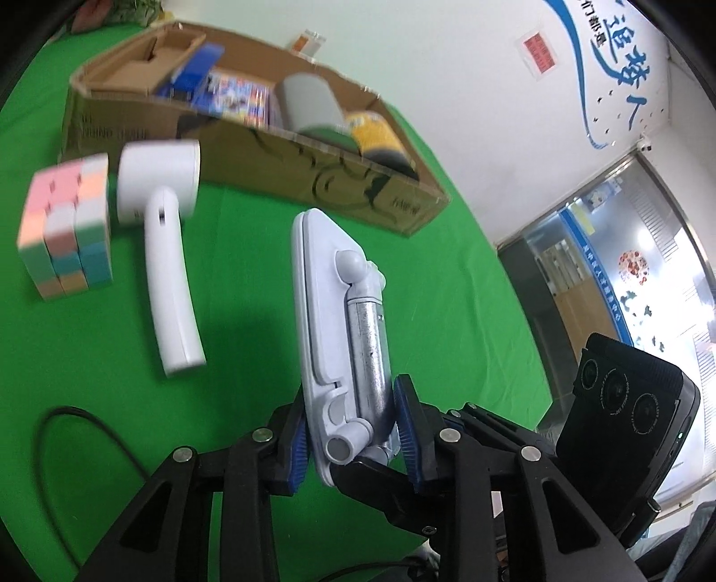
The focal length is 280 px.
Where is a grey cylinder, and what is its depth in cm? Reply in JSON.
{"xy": [366, 322], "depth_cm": 10.6}
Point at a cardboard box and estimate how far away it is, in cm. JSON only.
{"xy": [269, 160], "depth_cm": 19.6}
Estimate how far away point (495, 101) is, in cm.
94.6
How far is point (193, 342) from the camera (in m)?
0.119
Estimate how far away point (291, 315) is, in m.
0.199
